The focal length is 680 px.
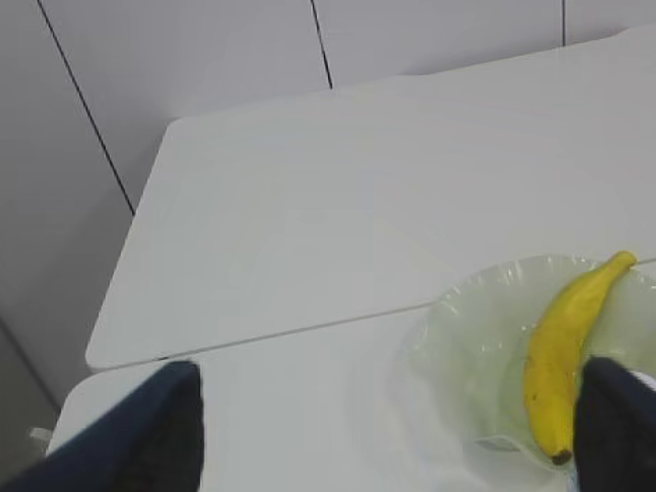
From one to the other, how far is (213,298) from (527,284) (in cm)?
33.5

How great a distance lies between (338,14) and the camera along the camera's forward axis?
1.084 m

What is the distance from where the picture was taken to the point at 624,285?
1.811 ft

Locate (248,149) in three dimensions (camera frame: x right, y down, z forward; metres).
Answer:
(-0.120, -0.145, 1.035)

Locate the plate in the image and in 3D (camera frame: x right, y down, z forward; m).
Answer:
(471,349), at (0.123, 0.088, 0.579)

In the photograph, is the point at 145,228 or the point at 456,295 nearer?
the point at 456,295

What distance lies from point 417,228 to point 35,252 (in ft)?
2.811

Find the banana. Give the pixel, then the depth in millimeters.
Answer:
(562, 349), 523 millimeters

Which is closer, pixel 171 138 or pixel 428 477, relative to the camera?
pixel 428 477

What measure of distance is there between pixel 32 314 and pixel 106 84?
1.756ft

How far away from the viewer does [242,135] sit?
1.082 m

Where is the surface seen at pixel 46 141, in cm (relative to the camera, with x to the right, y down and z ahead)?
(-47.6, -17.9, 120.2)

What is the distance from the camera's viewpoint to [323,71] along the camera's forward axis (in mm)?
1142

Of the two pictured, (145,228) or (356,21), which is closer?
(145,228)

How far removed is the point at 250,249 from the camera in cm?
81.0

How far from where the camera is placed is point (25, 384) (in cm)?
147.6

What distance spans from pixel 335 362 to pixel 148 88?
2.326 ft

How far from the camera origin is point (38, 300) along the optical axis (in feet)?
4.594

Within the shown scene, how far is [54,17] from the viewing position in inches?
42.46
